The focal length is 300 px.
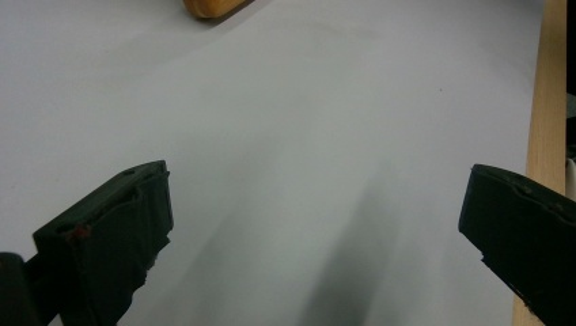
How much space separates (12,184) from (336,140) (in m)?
0.141

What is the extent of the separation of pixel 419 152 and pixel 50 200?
17.3 cm

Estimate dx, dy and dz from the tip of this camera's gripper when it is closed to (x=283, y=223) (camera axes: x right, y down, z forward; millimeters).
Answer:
(-12, 18, 13)

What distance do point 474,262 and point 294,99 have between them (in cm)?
12.0

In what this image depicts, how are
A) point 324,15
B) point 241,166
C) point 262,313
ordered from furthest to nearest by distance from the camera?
point 324,15, point 241,166, point 262,313

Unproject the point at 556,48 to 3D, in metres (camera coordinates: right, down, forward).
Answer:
(0.261, -0.112, 0.286)

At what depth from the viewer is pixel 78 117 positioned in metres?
0.136

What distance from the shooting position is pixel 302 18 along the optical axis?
0.210 m

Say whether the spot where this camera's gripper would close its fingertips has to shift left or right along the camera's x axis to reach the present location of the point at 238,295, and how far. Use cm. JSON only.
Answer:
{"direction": "left", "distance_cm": 2.8}

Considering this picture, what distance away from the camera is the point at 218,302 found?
106 millimetres

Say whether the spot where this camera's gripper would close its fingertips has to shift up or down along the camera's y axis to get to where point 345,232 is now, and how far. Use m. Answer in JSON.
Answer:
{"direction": "down", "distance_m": 0.023}

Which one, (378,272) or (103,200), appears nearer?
(103,200)

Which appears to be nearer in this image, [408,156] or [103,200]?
[103,200]

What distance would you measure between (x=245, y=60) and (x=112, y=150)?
8.9 centimetres

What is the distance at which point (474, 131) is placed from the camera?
0.592 feet

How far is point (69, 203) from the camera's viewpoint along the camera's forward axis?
0.378ft

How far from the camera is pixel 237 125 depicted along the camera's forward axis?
0.150m

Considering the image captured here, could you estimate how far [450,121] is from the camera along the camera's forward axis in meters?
0.181

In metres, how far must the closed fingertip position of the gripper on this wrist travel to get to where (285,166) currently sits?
0.031

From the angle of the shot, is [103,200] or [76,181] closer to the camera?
[103,200]

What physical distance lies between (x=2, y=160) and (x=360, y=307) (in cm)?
15.5

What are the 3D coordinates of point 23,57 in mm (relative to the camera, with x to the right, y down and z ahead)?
(-133, -53, 148)

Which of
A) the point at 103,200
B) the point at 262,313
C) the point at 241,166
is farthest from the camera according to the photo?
the point at 241,166

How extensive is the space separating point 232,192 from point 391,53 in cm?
15.3

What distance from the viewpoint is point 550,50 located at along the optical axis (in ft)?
0.916

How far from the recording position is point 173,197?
12.4 centimetres

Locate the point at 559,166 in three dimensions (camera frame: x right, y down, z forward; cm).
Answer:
(18.2, 0.2, 19.7)
